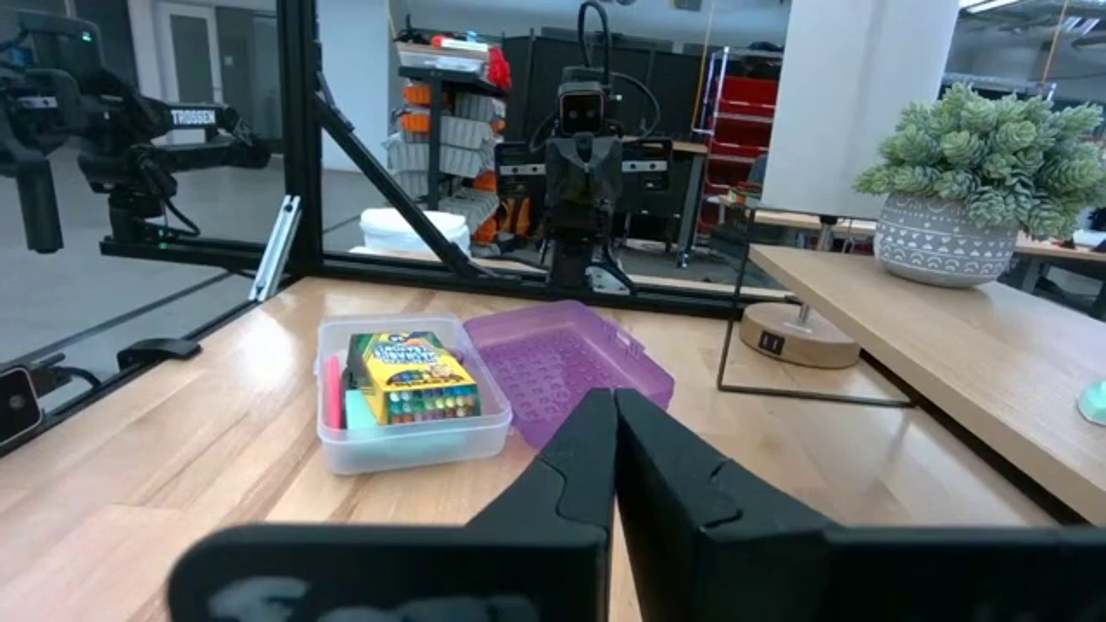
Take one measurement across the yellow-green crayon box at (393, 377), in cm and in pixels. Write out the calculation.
Real span ≈ 8.9 cm
Edge pixels: (352, 381), (466, 371)
Apparent span = √((466 - 352)² + (381 - 371)²) = 114 px
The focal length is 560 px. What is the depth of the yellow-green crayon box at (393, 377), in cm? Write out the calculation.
Distance from the camera = focal length × real span / apparent span = 560 × 8.9 / 114 = 43.7 cm
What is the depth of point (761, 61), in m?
4.03
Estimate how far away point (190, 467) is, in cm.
35.7
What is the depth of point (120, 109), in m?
0.67
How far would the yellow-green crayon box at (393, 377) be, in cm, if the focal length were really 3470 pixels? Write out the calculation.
Distance from the camera = focal length × real span / apparent span = 3470 × 8.9 / 114 = 270.9 cm
